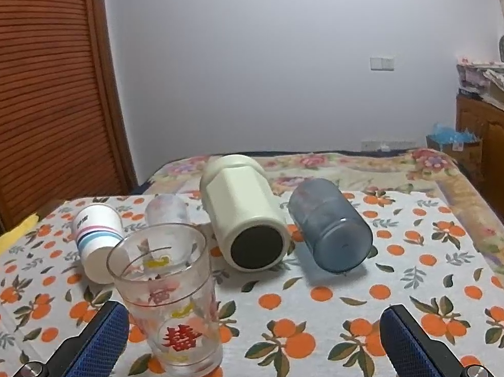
If the photo is rotated 180 degrees, on which side of the white paper cup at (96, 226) does the blue tumbler appear, left or right? Format: JSON Answer: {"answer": "left"}
Does a push to the left in the image carry the blue tumbler toward or away from the white paper cup? Format: JSON Answer: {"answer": "toward"}
